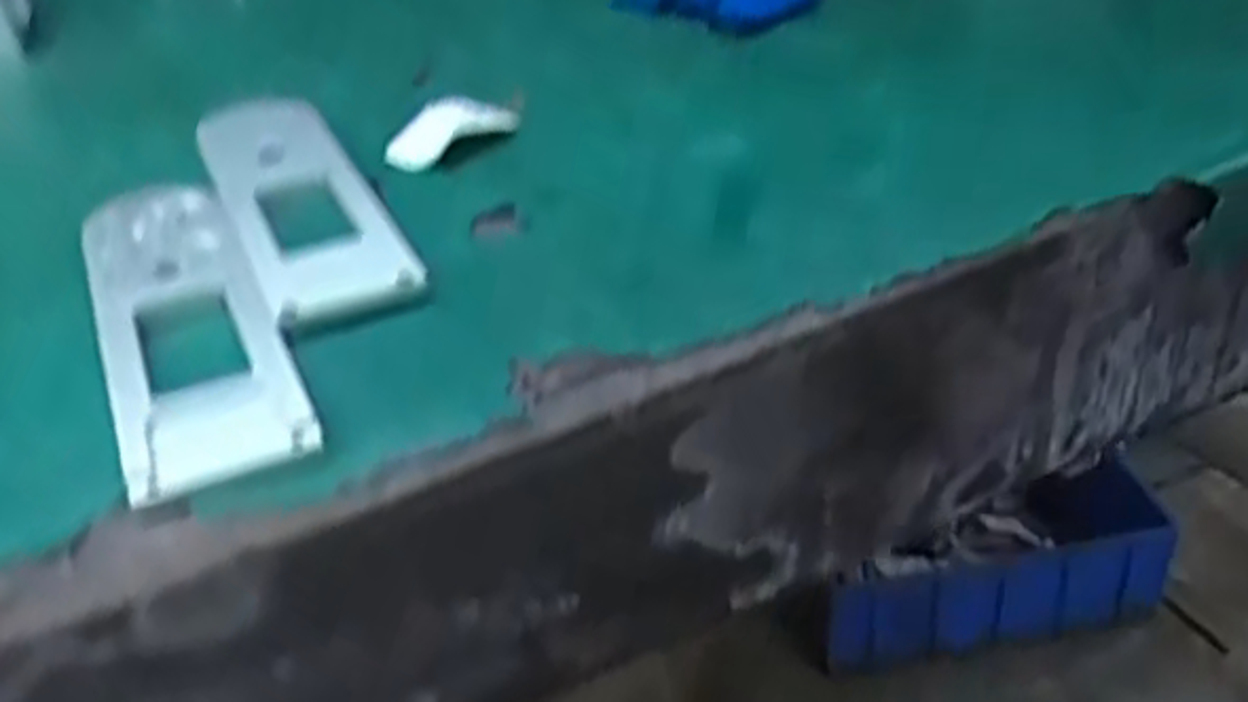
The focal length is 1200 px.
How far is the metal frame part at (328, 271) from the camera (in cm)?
69.8
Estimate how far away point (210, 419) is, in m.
0.592
